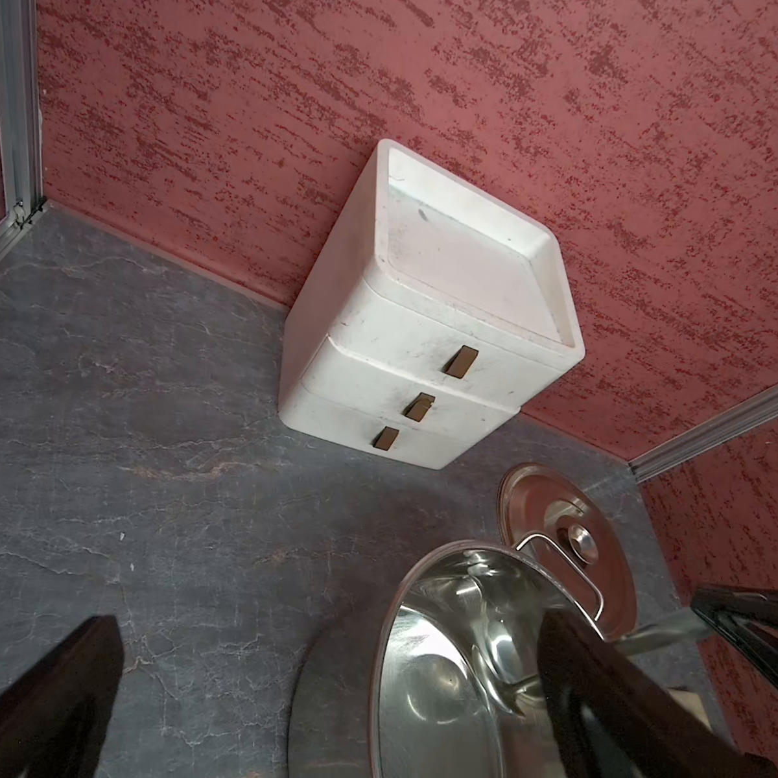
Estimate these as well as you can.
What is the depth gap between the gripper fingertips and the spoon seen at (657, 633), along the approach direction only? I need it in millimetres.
145mm
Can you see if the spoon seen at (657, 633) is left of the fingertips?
no
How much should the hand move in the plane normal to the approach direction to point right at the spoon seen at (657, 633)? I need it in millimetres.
right by 239mm, down by 207mm
